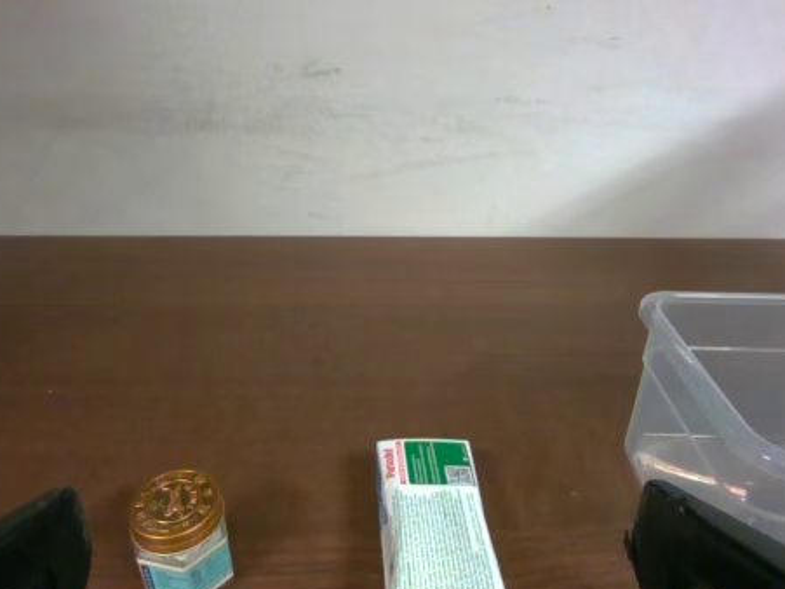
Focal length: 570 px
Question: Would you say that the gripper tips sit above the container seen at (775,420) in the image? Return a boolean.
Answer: False.

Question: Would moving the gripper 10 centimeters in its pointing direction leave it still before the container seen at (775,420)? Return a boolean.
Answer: True

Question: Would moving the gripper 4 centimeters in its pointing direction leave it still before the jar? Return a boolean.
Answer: True

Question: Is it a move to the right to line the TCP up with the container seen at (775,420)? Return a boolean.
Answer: True

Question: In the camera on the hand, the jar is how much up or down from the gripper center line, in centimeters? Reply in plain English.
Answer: 11.5 centimeters down in the wrist view.

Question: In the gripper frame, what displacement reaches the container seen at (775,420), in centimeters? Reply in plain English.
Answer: Move the gripper 25.4 centimeters right, 13.8 centimeters down and 21.2 centimeters forward.

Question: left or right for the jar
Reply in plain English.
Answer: It's left for the jar.

